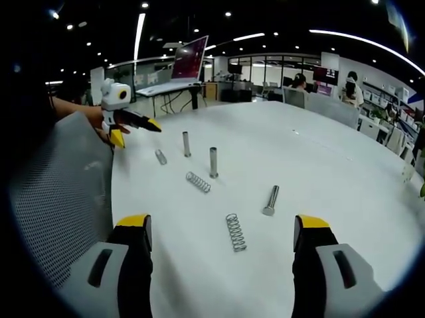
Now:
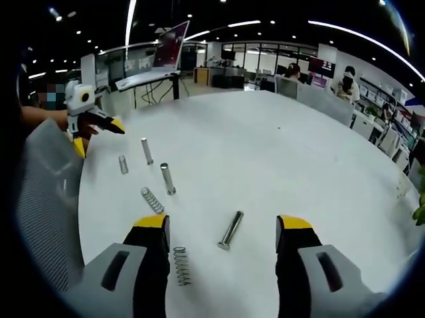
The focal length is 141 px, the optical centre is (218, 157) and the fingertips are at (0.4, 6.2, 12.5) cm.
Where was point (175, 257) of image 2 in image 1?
[229, 223]
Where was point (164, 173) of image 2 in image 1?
[211, 157]
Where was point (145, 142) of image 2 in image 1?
[185, 134]
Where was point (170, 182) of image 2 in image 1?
[215, 166]
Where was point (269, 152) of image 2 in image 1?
[289, 147]
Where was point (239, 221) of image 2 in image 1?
[277, 192]
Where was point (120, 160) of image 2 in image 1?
[157, 154]
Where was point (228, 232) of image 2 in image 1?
[271, 198]
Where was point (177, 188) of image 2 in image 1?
[218, 173]
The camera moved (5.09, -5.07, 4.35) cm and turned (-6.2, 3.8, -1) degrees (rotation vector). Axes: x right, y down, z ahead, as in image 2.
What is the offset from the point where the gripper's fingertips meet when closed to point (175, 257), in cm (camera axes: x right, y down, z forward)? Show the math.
In image 1: (229, 223)
Lens distortion: too large to triangulate
Depth: about 13.5 cm
Right of the camera: about -5.2 cm
Down from the camera: about 12.4 cm
Offset = (right, down, depth) - fingertips = (-5.2, 12.4, 13.5) - (0.4, 6.2, 12.5) = (-5.6, 6.2, 1.0) cm
Between the fingers? no
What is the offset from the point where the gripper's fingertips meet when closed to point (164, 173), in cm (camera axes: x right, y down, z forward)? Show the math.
In image 1: (211, 157)
Lens distortion: too large to triangulate
Depth: about 18.5 cm
Right of the camera: about -7.5 cm
Down from the camera: about 2.4 cm
Offset = (right, down, depth) - fingertips = (-7.5, 2.4, 18.5) - (0.4, 6.2, 12.5) = (-7.9, -3.8, 6.0) cm
Between the fingers? no
